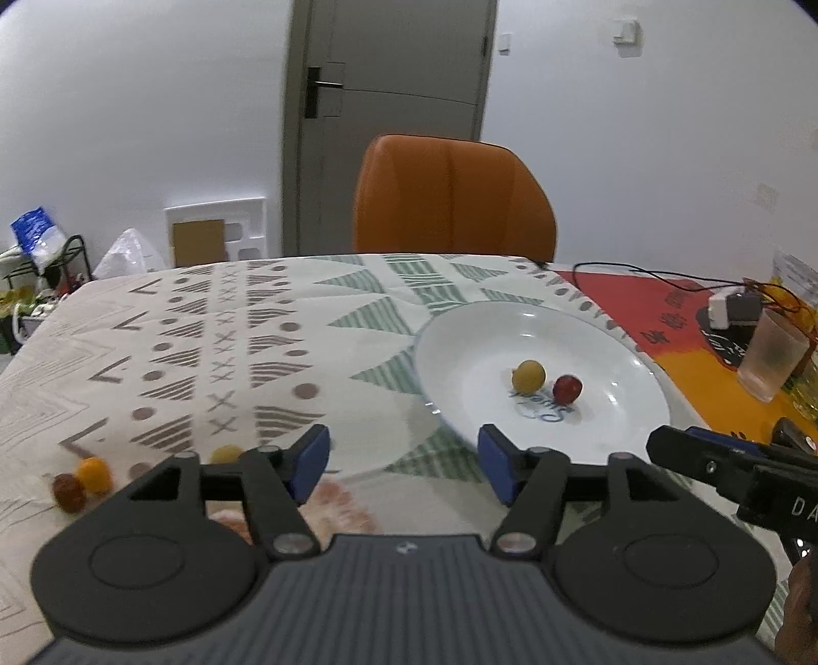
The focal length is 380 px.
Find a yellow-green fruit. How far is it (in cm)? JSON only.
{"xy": [528, 375], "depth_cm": 28.2}
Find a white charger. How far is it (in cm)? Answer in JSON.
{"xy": [729, 310], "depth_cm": 44.8}
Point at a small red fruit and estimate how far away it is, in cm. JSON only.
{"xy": [566, 389], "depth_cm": 27.4}
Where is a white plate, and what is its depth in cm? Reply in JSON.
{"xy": [600, 368], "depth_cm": 30.8}
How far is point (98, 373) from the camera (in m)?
0.252
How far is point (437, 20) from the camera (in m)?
1.208
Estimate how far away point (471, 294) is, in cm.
43.1
